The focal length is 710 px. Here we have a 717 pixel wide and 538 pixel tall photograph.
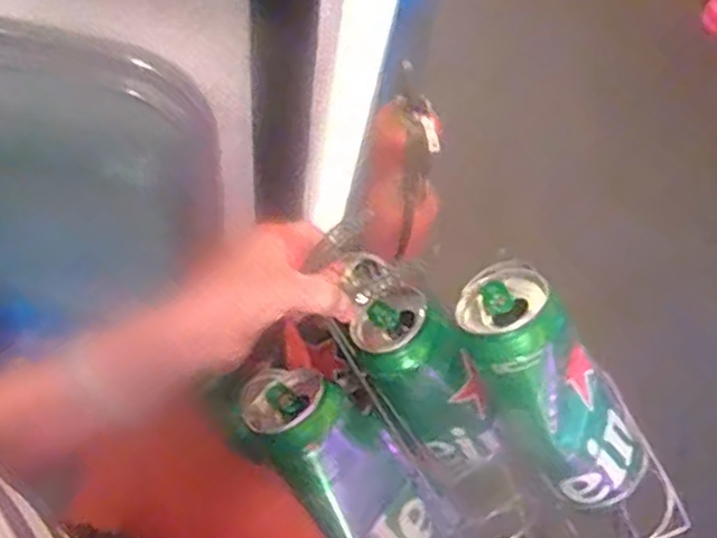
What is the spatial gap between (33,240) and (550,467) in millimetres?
842

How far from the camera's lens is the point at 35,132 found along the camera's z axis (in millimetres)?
890

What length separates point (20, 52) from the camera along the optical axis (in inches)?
30.79

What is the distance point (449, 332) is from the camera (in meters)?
0.469

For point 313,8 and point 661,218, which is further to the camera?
point 661,218

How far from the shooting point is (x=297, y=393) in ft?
1.540

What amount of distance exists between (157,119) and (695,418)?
1.955 metres

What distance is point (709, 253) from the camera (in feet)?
8.275

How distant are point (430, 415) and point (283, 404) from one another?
0.115 metres

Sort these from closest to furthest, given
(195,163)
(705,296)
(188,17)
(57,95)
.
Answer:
(188,17) → (57,95) → (195,163) → (705,296)

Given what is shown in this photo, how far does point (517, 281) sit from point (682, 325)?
88.39 inches

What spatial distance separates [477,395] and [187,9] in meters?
0.504

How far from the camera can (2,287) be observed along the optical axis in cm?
103.5

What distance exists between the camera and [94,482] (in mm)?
553

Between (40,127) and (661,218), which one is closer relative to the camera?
(40,127)

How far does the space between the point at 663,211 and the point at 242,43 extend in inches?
90.33

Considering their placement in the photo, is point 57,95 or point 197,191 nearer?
point 57,95

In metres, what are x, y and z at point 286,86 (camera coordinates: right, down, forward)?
(-0.079, -0.197, 0.765)

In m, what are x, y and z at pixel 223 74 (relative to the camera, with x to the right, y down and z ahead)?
(-0.161, -0.231, 0.834)

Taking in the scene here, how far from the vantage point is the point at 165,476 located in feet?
1.883

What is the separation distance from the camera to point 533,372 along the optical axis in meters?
0.412

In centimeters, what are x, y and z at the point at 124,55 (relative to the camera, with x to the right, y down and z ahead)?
(-26.3, -24.0, 78.4)

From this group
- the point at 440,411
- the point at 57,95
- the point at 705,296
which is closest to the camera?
the point at 440,411
